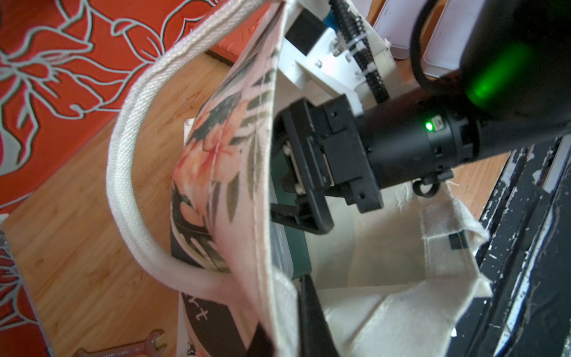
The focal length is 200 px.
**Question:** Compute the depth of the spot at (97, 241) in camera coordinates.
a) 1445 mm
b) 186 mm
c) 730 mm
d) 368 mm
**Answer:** d

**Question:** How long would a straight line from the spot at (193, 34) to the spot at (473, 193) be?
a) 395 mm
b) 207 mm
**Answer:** a

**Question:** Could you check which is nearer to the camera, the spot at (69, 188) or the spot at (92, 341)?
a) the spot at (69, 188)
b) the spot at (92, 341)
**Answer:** b

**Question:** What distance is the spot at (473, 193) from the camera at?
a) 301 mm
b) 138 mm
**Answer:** a

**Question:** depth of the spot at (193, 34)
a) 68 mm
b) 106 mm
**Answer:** b

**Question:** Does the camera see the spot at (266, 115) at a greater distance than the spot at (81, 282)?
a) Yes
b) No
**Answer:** b

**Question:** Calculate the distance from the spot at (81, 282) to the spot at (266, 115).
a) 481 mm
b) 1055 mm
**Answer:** a

